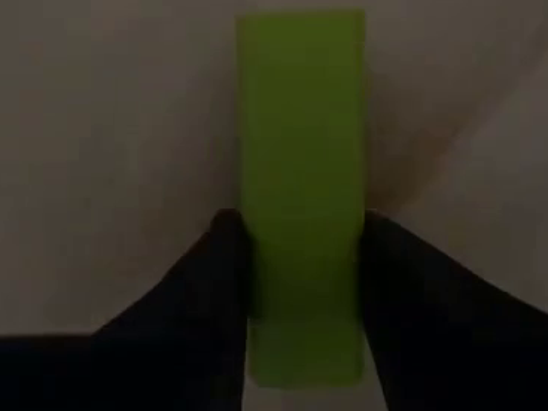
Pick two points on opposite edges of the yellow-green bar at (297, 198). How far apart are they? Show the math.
Physical span ≈ 2.3 cm
Edge pixels: (241, 198), (362, 198)
Apparent span = 362 - 241 = 121 px
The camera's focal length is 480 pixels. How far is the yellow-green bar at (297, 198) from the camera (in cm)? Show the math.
Depth = focal length · physical span / apparent span = 480 · 2.3 / 121 = 9.1 cm
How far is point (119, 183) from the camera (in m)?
0.110
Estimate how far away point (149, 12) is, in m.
0.107
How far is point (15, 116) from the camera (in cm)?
10.9
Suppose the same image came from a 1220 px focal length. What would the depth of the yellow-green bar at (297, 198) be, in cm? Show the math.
Depth = focal length · physical span / apparent span = 1220 · 2.3 / 121 = 23.2 cm
